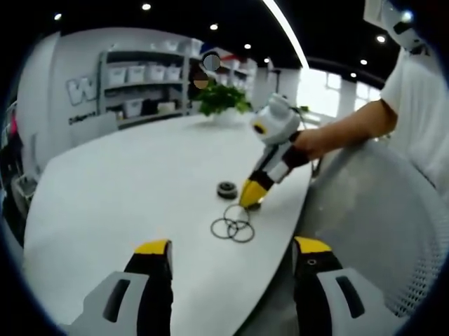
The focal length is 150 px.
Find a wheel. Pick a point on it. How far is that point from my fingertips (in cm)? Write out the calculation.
Where the fingertips would meet: at (233, 242), depth ≈ 11.6 cm
Wheel: at (226, 190), depth ≈ 29.9 cm
Ahead = object depth − fingertip depth = 29.9 − 11.6 = 18.3 cm
Right of the fingertips ≈ -0.9 cm
Down from the fingertips ≈ -2.3 cm
Distance = √(ahead² + right² + down²) = √(18.3² + (-0.9)² + (-2.3)²) = 18.5 cm
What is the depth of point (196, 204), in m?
0.281
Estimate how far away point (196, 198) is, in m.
0.297
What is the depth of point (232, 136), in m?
0.740
